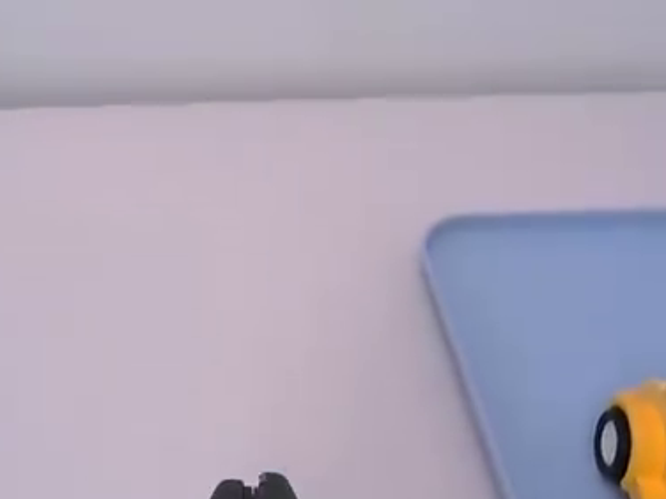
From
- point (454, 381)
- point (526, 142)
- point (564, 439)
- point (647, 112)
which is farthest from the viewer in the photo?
point (647, 112)

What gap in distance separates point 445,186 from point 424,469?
21.7 centimetres

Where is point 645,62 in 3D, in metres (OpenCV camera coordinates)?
(0.248, -0.150, 0.591)

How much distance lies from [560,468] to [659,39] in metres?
0.418

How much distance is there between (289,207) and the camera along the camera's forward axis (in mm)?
430

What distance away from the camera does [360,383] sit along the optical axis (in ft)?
1.061

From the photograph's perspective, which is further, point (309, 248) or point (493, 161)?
point (493, 161)

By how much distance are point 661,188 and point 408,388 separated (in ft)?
0.818

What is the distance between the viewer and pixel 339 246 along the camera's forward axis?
15.90 inches

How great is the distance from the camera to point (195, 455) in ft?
0.938

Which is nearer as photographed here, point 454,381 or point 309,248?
point 454,381

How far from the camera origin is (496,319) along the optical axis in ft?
1.174

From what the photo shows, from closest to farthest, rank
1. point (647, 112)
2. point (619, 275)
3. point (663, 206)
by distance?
point (619, 275), point (663, 206), point (647, 112)

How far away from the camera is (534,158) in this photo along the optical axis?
0.493 m

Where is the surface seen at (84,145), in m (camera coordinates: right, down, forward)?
(-0.177, -0.074, 0.479)

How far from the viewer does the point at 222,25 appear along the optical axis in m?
0.529

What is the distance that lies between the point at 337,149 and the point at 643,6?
0.270 m

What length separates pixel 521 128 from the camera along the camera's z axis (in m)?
0.527

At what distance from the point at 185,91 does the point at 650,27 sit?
1.207 feet

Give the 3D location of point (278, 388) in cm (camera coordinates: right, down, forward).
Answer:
(-2.5, 6.4, 31.8)

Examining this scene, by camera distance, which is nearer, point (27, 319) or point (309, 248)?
point (27, 319)

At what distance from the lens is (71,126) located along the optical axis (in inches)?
19.68

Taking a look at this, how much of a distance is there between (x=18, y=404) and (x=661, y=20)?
0.539 meters
